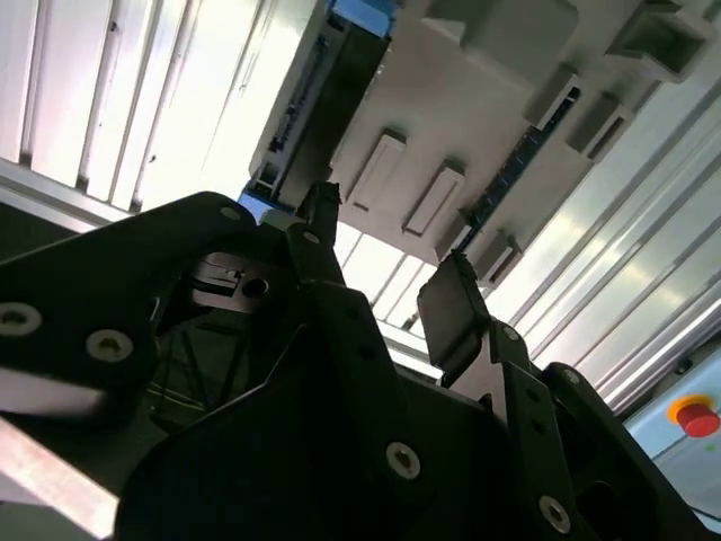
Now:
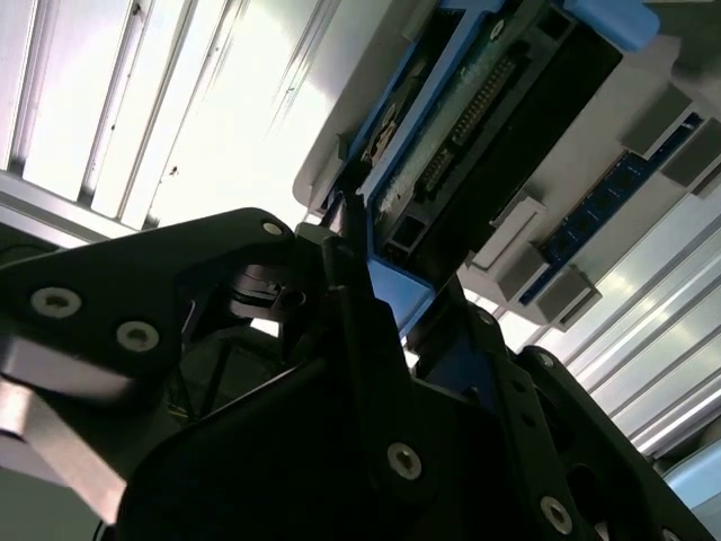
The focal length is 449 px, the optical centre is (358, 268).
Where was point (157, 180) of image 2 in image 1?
[138, 168]
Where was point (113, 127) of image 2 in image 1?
[100, 125]
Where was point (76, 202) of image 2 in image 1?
[74, 188]
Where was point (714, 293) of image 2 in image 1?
[639, 254]
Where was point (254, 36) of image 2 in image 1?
[206, 44]
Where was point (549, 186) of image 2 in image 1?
[467, 160]
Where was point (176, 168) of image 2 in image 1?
[154, 157]
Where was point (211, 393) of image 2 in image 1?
[226, 386]
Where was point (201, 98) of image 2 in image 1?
[168, 97]
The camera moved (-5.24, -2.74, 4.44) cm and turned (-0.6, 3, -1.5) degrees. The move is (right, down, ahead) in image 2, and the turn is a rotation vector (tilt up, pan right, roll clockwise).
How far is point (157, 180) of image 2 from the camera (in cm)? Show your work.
In image 1: (138, 168)
Lens distortion: small
Without the rotation = (138, 168) rotated by (0.6, -3, 1.5) degrees = (110, 154)
Shift in x = 110 - 157 = -47 px
Pixels from centre = 110 - 358 = -248 px
Depth = (focal length · move right - pixels from centre · move ahead) / shift = (449 · (-5.24) - (-248) · 4.44) / (-47) = (-2352.76 - (-1101.12)) / (-47) = -1251.64 / (-47) = 26.6 cm
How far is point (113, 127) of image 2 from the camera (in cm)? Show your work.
In image 1: (100, 125)
Lens distortion: small
Without the rotation = (100, 125) rotated by (0.6, -3, 1.5) degrees = (71, 108)
Shift in x = 71 - 113 = -42 px
Pixels from centre = 71 - 358 = -287 px
Depth = (focal length · move right - pixels from centre · move ahead) / shift = (449 · (-5.24) - (-287) · 4.44) / (-42) = (-2352.76 - (-1274.28)) / (-42) = -1078.48 / (-42) = 25.7 cm
